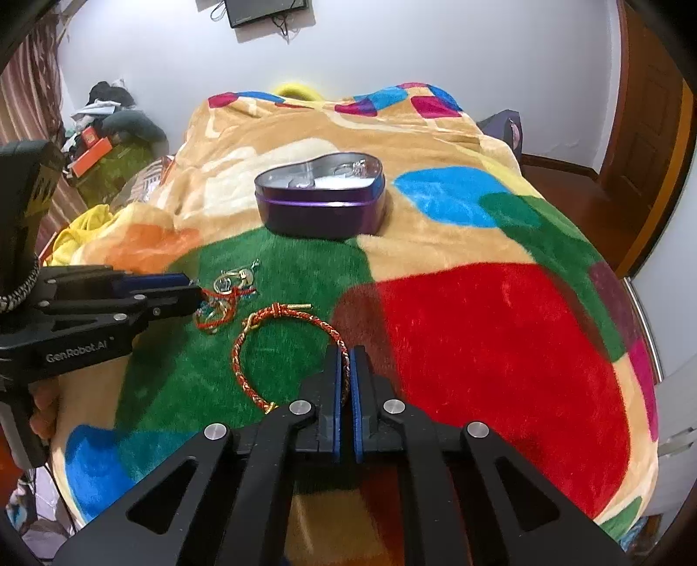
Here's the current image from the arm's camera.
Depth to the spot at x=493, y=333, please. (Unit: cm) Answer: ~10.8 cm.
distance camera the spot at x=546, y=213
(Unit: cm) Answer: ~18.2 cm.
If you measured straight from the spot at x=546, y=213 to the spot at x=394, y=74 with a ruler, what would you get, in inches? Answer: ~52.2 in.
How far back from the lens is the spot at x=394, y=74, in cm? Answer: ~102.8 cm.
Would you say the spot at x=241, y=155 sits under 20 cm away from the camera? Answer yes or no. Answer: No.
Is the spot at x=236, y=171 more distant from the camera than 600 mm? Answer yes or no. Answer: No.
